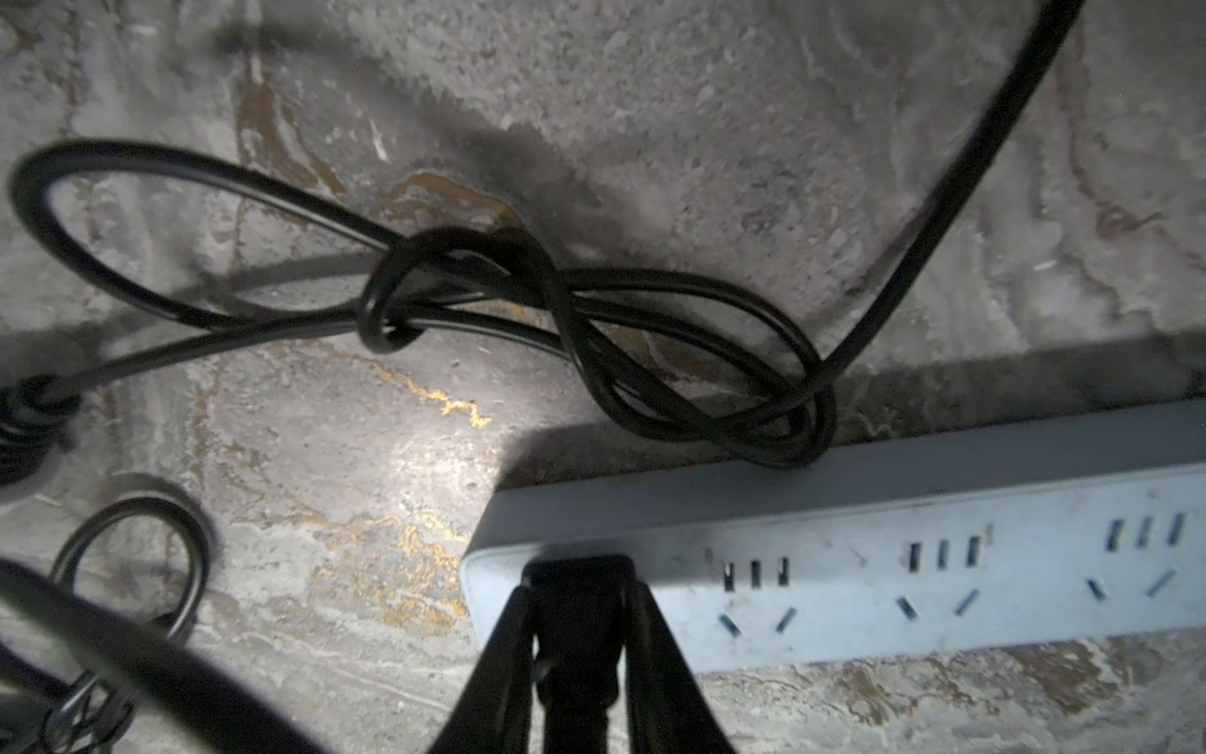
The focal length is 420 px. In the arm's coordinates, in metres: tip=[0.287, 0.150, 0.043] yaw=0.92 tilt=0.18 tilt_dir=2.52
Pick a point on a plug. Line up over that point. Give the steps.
Plug: pixel (578, 613)
Where the gripper would land: (587, 610)
Gap right in the image ≈ -0.002 m
Gap up in the image ≈ 0.007 m
Image right, in the arm's axes = (cos(yaw), sin(yaw)) = (cos(0.92), sin(0.92)) = (0.606, 0.796)
Image up, in the arm's axes = (-sin(yaw), cos(yaw)) = (-0.796, 0.606)
Move = gap right * image right + gap up * image up = -0.002 * (0.606, 0.796) + 0.007 * (-0.796, 0.606) = (-0.007, 0.003) m
New position = tip + move = (0.287, 0.150) + (-0.007, 0.003) = (0.280, 0.153) m
Length of the move = sqrt((-0.007)^2 + 0.003^2) = 0.008 m
Lined up to begin with (within 0.02 m)? 0.008 < 0.02, so yes
